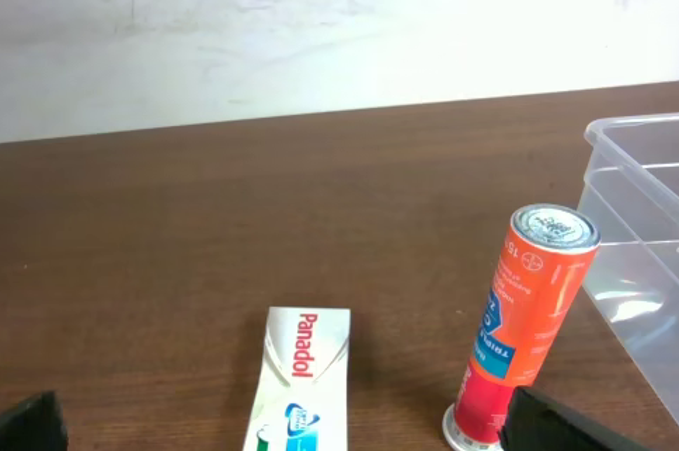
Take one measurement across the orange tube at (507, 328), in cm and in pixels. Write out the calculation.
Actual size ≈ 2.7 cm
Opposite edges: (482, 318), (550, 347)
Apparent size = √((550 - 482)² + (347 - 318)²) = 74 px
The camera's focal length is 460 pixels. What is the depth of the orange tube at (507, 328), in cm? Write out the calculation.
Distance from the camera = focal length × actual size / apparent size = 460 × 2.7 / 74 = 16.8 cm
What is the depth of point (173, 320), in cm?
32.3
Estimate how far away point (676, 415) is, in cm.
23.5
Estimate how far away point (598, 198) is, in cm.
28.7
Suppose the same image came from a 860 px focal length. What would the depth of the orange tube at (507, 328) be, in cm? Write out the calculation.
Distance from the camera = focal length × actual size / apparent size = 860 × 2.7 / 74 = 31.4 cm
